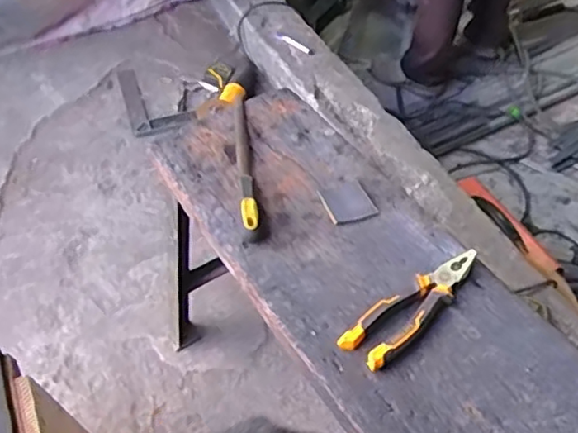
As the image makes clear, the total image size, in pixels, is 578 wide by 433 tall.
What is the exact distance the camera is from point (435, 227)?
2.535 ft

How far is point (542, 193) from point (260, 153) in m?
1.175

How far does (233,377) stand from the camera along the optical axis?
1058 mm

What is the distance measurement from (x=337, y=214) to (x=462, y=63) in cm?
156.7

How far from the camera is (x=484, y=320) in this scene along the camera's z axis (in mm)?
678

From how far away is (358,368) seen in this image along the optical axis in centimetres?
63.9

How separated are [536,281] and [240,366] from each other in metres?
0.539

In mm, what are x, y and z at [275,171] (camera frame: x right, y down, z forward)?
(-19, -62, 841)

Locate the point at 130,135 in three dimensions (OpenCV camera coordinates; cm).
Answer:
(-39.9, -20.3, 155.0)

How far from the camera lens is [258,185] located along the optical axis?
0.818 m

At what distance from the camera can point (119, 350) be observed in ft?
3.623

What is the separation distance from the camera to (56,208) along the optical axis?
135.8 centimetres

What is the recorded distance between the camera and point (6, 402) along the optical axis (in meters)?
0.722

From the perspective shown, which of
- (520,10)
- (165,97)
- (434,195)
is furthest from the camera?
(520,10)

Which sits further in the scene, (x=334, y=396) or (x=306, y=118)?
(x=306, y=118)

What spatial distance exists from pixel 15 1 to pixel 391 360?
4.546 feet

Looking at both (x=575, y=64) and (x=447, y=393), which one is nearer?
(x=447, y=393)

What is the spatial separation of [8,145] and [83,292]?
20.18 inches

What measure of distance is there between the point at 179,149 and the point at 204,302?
0.393 metres

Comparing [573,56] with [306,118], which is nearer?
[306,118]

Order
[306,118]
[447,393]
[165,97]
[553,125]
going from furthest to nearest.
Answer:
[553,125] > [165,97] > [306,118] > [447,393]

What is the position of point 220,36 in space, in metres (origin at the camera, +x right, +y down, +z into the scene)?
(-0.200, -0.527, 1.803)

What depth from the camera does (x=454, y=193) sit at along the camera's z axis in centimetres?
123.8
